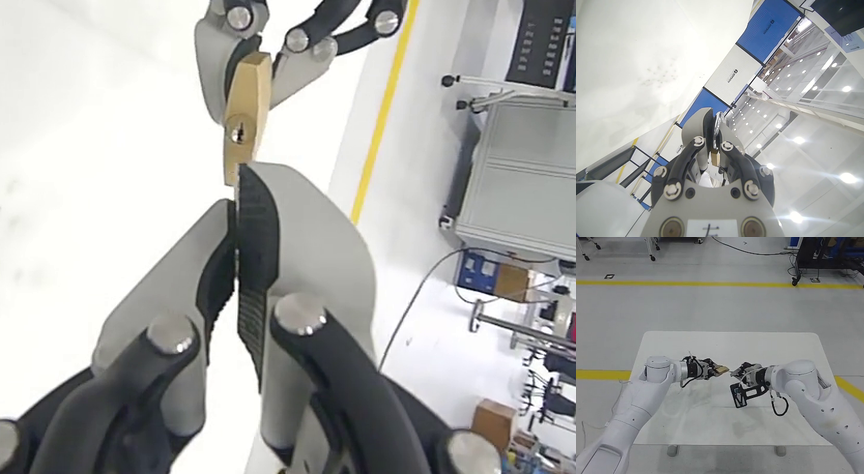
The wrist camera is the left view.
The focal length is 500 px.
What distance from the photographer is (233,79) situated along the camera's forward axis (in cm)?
17.6

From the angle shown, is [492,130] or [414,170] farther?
[492,130]

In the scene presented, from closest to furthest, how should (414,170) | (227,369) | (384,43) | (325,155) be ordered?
(227,369)
(325,155)
(384,43)
(414,170)

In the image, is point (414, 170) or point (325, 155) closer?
point (325, 155)

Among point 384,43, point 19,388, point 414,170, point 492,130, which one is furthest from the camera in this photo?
point 492,130

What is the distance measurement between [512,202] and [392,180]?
1013mm

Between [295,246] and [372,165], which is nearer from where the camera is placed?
[295,246]

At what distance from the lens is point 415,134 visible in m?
2.683

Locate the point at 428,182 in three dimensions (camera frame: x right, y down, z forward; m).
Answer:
(0.829, -0.325, 2.989)

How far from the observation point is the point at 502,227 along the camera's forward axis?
10.344 ft

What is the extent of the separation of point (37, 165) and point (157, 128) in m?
0.098

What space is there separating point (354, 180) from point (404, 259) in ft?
2.882

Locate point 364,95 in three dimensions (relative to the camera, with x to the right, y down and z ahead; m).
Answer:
(0.339, -0.606, 2.125)

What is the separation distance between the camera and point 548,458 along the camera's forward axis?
6.223 m

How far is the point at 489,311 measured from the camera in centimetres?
483.4

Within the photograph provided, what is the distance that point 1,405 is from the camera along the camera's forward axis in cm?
29.4

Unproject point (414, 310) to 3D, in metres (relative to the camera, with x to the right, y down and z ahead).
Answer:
(0.816, 0.453, 3.304)

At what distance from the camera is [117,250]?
0.341 metres

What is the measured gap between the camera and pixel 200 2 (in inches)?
13.85

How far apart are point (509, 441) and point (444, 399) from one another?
167.2cm

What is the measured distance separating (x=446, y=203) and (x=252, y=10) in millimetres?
3336

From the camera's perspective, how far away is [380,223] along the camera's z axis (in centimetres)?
255.8
